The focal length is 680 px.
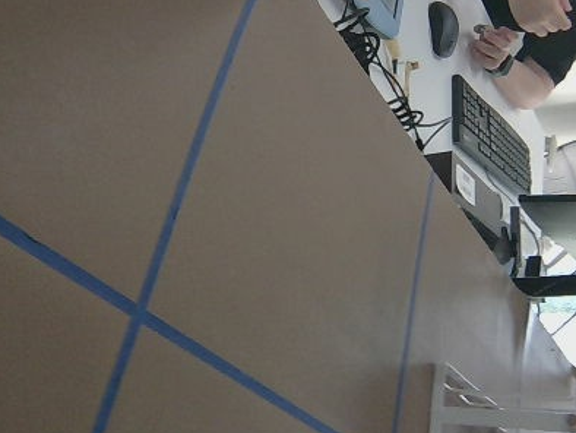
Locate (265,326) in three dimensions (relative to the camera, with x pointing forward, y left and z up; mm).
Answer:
(598, 20, -96)

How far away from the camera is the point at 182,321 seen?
516 mm

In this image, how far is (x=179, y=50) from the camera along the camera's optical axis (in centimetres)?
53.9

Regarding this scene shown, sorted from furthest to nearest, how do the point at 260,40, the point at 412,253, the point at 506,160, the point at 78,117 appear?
the point at 506,160 → the point at 412,253 → the point at 260,40 → the point at 78,117

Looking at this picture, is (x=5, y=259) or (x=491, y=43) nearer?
(x=5, y=259)

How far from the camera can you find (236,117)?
59.0 centimetres

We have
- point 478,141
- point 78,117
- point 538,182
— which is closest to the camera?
point 78,117

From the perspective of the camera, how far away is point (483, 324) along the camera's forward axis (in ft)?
3.36

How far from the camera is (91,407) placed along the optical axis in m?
0.44

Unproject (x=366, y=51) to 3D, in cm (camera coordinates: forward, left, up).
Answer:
(88.1, -10.2, 21.6)

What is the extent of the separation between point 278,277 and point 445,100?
30.46 inches

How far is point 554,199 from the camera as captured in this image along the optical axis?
43.26 inches

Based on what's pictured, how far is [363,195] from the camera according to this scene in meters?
0.76

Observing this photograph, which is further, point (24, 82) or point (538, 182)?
point (538, 182)

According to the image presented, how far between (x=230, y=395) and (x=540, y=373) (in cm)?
84.6

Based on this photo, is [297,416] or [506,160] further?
[506,160]

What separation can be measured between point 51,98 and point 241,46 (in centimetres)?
21.6

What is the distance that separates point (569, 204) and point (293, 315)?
0.65 meters

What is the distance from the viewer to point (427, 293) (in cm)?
87.6

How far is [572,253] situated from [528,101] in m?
0.43

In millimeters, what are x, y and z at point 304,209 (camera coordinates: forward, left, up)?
(665, -17, 7)

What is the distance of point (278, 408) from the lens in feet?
1.97

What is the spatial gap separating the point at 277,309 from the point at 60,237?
0.770 ft
